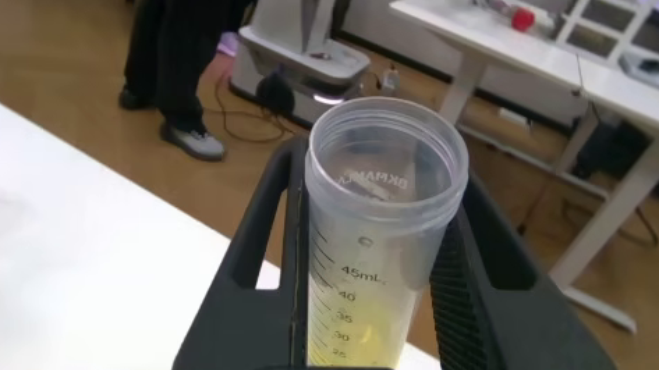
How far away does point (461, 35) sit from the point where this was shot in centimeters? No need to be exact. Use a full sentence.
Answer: The estimated depth of point (461, 35) from the camera is 130 cm.
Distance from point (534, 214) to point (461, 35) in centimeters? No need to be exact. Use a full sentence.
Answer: As the crow flies, point (461, 35) to point (534, 214) is 107 cm.
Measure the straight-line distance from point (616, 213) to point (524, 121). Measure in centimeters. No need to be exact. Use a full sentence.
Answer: As the crow flies, point (616, 213) to point (524, 121) is 165 cm.
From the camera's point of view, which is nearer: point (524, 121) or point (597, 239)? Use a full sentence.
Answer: When point (524, 121) and point (597, 239) are compared by distance to the camera, the closer is point (597, 239).
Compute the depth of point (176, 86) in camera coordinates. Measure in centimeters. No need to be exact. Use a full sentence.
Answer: The distance between the camera and point (176, 86) comes out to 153 cm.
